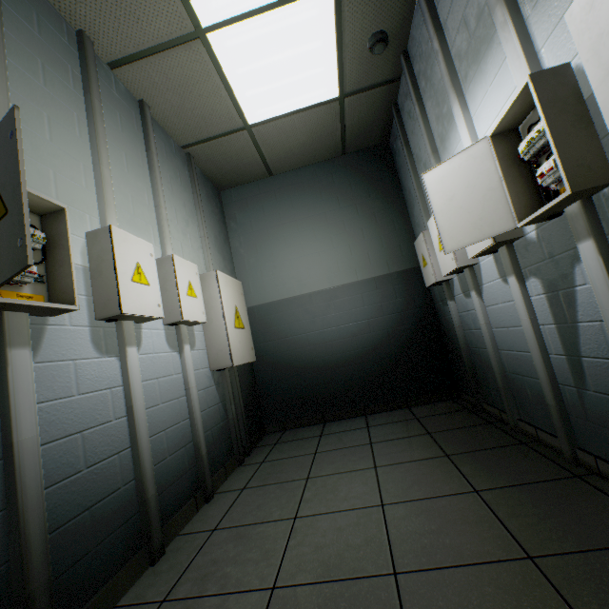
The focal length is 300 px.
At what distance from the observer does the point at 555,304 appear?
5.15 ft

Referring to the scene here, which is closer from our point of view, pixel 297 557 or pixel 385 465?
pixel 297 557

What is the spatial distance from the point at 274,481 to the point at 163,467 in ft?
2.78

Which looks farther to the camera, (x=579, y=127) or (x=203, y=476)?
(x=203, y=476)

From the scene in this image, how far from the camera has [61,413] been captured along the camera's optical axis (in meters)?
1.34

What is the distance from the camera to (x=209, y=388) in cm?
268

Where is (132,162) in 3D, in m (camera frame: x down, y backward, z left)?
(-1.08, -2.32, 1.31)

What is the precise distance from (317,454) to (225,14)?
3449 millimetres

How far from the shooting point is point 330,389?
12.3 feet

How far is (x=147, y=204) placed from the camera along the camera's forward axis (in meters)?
2.38

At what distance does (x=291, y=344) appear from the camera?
3.88 meters

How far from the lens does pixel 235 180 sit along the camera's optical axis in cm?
406

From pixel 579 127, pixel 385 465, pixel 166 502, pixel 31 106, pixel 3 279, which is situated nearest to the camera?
pixel 3 279

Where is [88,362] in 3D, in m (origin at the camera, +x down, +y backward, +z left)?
(0.29, -1.53, 1.09)

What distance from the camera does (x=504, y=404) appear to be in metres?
2.32

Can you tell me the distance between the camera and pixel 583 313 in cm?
139

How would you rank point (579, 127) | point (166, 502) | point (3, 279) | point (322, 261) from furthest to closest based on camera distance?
point (322, 261), point (166, 502), point (579, 127), point (3, 279)

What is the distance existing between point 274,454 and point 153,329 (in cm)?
170

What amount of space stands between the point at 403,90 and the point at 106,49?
8.36 feet

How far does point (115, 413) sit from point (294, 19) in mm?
2906

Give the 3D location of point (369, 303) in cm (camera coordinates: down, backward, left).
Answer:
(-2, -379, -81)

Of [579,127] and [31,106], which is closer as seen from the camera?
[579,127]

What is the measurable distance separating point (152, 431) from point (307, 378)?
2.17 meters
